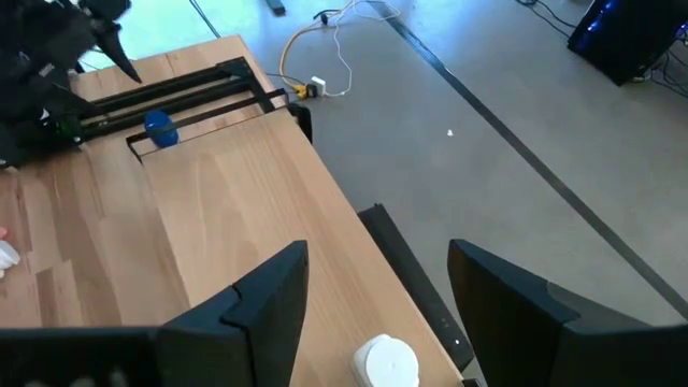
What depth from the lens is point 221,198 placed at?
1.336 ft

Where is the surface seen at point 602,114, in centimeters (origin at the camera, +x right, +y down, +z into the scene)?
(147.9, -46.2, 202.5)

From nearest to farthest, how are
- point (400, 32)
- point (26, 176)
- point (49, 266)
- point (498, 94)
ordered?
point (49, 266)
point (26, 176)
point (498, 94)
point (400, 32)

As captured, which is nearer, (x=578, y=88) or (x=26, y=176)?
(x=26, y=176)

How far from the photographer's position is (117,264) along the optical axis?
50.1 centimetres

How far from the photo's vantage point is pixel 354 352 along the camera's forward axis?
33.3cm

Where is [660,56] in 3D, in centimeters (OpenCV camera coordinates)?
(183.7, -81.1, 204.4)

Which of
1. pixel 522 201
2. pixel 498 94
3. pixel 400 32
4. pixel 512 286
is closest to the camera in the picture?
pixel 512 286

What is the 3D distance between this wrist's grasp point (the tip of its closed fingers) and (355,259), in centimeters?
28.1

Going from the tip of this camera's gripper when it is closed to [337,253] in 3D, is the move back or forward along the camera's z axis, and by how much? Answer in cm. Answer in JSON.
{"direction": "forward", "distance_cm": 27.7}

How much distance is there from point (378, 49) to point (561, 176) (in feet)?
4.20

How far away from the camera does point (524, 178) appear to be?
172.0cm

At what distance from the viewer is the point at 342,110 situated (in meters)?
1.88

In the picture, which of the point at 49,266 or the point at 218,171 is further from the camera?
the point at 49,266

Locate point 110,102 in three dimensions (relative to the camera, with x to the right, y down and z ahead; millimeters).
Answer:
(-446, -167, 637)

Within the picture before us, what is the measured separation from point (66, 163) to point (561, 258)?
5.605ft

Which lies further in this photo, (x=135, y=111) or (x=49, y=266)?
(x=135, y=111)

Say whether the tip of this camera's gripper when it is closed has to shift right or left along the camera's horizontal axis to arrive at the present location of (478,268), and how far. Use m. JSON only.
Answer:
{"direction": "right", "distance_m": 0.021}

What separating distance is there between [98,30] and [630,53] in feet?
8.74

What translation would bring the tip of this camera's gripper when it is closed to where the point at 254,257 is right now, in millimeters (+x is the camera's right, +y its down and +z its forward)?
(-114, 51, 263)

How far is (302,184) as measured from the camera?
16.92 inches

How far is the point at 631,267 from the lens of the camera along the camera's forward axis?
1.51 metres

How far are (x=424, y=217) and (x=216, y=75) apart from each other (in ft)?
3.63

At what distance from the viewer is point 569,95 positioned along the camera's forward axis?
208.8cm

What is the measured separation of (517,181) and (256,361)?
1850mm

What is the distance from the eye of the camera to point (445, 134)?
1.84 m

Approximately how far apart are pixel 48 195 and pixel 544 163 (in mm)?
1933
